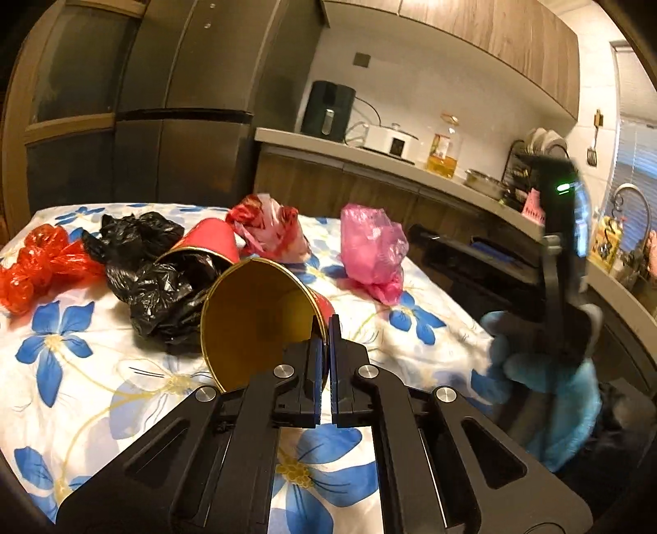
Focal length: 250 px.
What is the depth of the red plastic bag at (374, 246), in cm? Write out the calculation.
Actual size: about 9.9 cm
Edges: (374, 209), (374, 297)
Size in the image = 297 - 209 = 88 px
Depth = focal length * actual size / size in the image = 250 * 9.9 / 88 = 28.1 cm
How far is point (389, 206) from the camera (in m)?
0.898
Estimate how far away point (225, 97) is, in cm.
65.0
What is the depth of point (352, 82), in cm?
114.3
